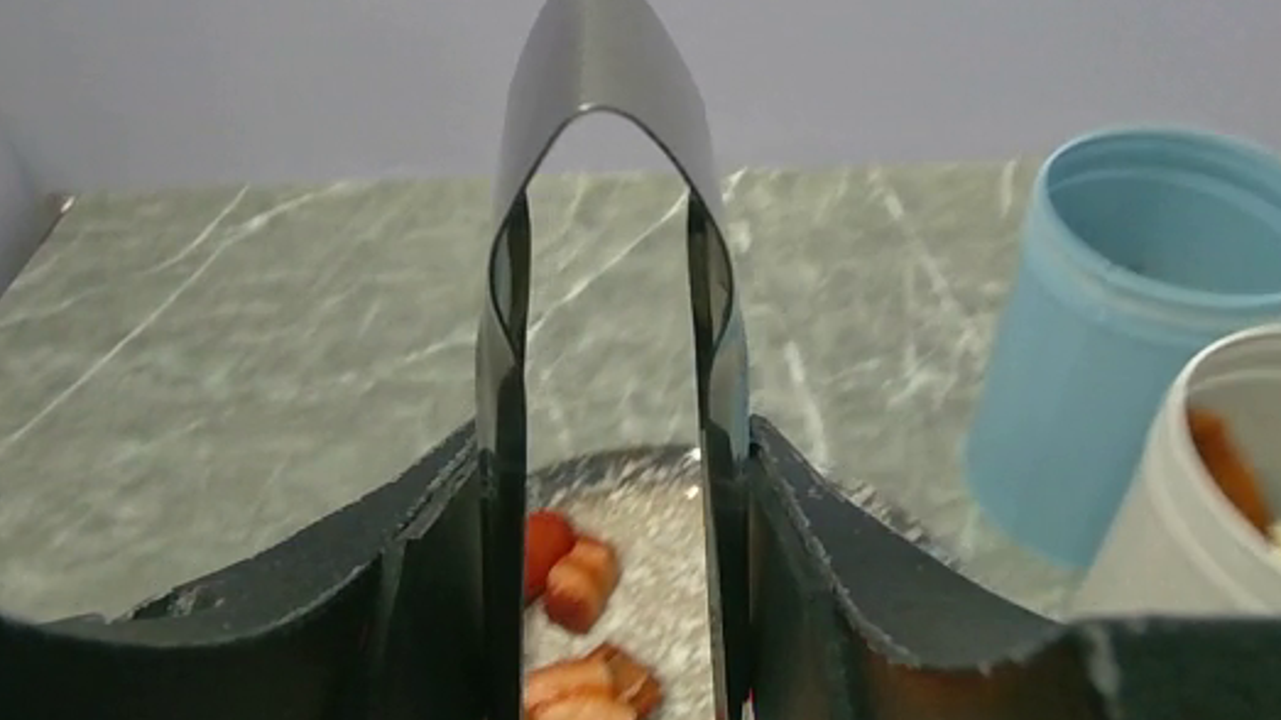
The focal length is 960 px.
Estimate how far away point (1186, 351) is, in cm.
31.6
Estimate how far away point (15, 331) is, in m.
0.541
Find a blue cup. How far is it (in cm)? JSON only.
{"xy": [1169, 238], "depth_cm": 40.1}
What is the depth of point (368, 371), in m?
0.510
